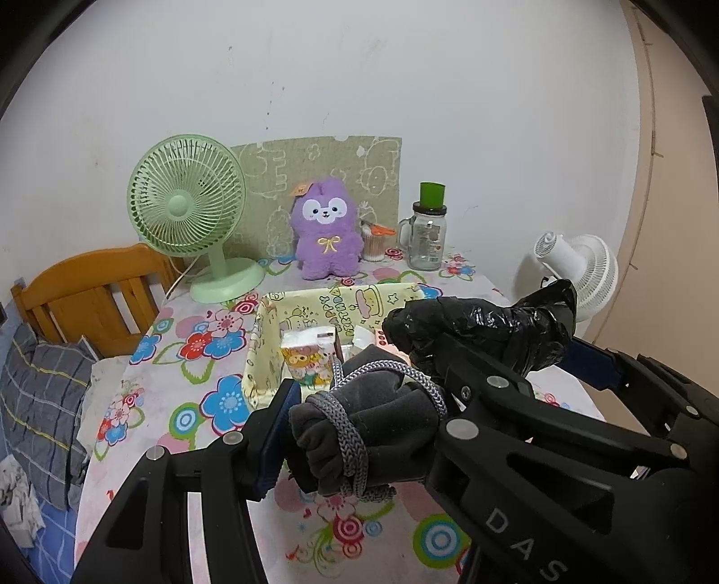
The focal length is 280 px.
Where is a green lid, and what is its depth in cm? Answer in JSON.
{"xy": [430, 191], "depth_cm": 51.0}
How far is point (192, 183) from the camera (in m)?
0.329
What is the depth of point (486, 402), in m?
0.068
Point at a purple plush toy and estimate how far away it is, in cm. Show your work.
Location: (323, 219)
Opposite edges: (296, 233), (355, 224)
Size in the image = sqrt((355 - 296)^2 + (233 - 224)^2) = 60 px
Actual size ≈ 12.4 cm
Depth = focal length * actual size / size in the image = 280 * 12.4 / 60 = 57.9 cm
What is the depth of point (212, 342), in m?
0.401
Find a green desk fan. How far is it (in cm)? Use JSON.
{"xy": [185, 191], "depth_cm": 33.0}
